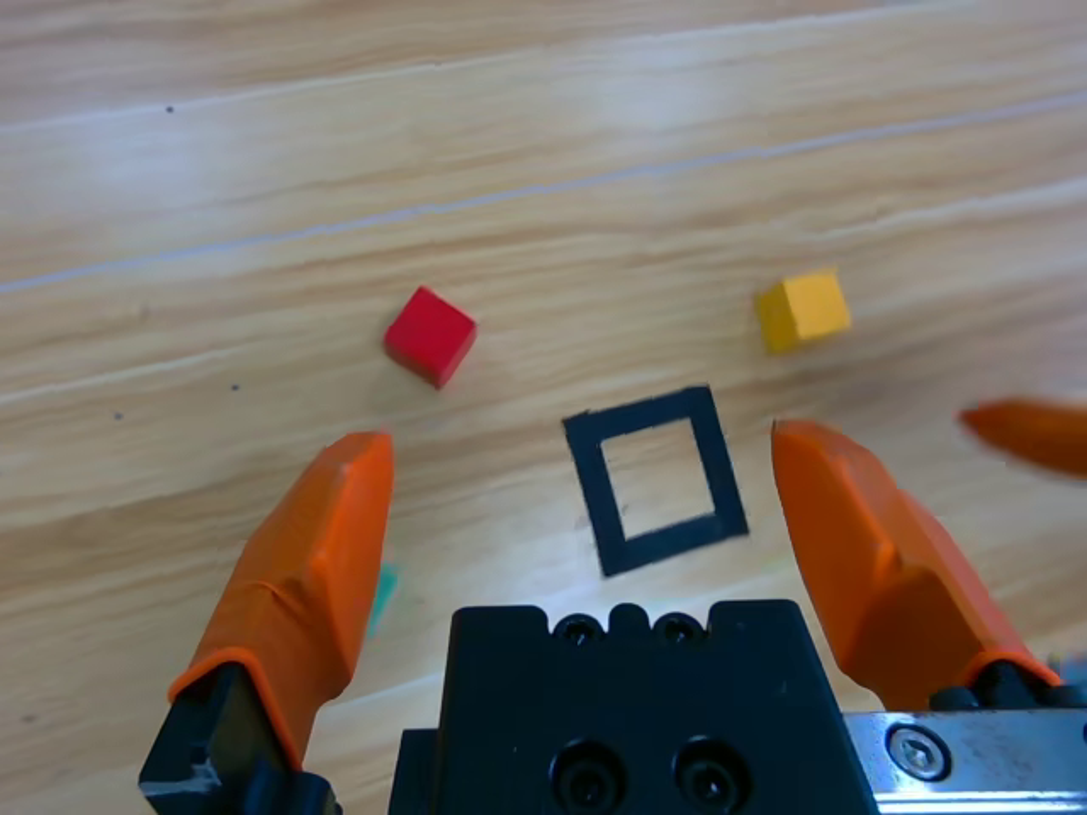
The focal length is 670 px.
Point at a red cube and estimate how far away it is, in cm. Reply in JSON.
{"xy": [432, 335], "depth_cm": 38.1}
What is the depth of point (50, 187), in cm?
40.4
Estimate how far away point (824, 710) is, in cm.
6.8
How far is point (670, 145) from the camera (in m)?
0.469
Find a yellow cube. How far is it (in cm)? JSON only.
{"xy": [805, 309], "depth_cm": 42.0}
